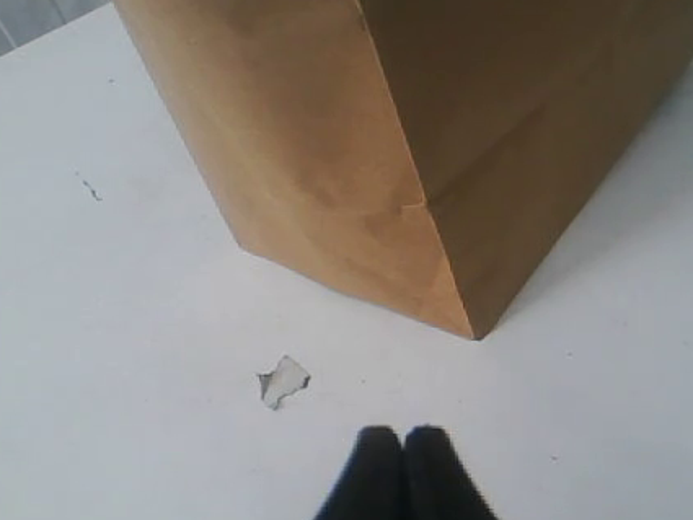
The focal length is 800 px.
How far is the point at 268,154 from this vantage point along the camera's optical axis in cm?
29.4

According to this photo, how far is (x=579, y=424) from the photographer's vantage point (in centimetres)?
26.9

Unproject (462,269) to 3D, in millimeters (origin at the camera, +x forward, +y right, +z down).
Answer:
(282, 41, 3)

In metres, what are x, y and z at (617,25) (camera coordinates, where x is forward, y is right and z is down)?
(0.310, 0.105, -0.091)

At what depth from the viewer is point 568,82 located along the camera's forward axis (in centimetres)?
29.2

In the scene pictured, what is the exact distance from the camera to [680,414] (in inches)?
10.29

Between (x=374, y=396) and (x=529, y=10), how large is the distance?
0.149 meters

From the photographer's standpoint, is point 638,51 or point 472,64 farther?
point 638,51

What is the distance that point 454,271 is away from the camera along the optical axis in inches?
10.97

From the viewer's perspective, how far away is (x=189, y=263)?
0.397 meters

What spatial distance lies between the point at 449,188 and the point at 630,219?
112 mm

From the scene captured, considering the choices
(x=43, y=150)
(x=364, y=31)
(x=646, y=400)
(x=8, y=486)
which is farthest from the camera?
(x=43, y=150)

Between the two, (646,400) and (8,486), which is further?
(8,486)

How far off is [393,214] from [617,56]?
0.123m

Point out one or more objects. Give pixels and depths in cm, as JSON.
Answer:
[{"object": "small white crumb", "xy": [282, 380], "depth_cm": 32.3}]

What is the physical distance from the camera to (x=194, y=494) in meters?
0.296

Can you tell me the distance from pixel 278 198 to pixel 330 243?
0.090 feet

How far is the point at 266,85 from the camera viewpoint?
26.2 cm
